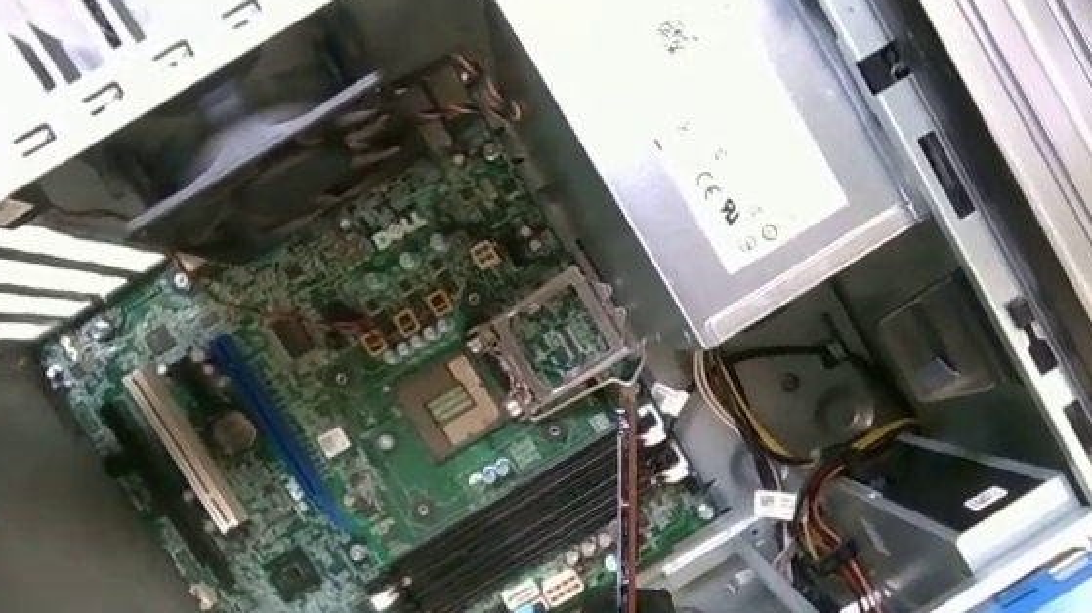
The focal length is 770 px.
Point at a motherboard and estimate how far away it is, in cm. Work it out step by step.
Pixel: (356, 424)
Edge pixels: (176, 565), (611, 307)
Size in the image = √((611 - 176)² + (565 - 307)²) = 506 px
True size ≈ 24.8 cm
Distance from the camera = focal length · true size / size in the image = 770 · 24.8 / 506 = 37.7 cm
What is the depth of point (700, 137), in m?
0.231
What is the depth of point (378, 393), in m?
0.376
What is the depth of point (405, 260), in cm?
36.3
